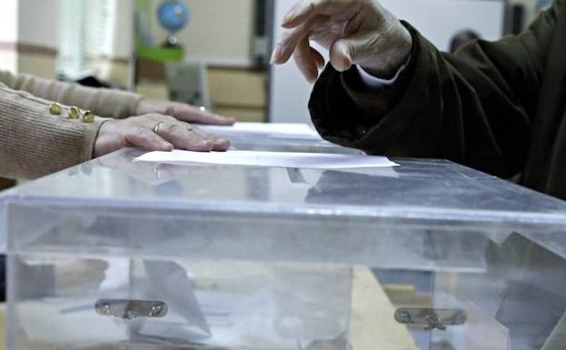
Prompt: Find the depth of the metal latch on box seen at [431, 317]. [centimeters] Round it. Leave out the unit.
Response: 105

Prompt: what length is the metal latch on box seen at [431, 317]
[centimeters] Round it. Leave out the unit.
Response: 6

Prompt: Looking at this picture, how long is the white paper slip seen at [269, 159]? [centimeters] Round it. Leave out the unit.
Response: 27

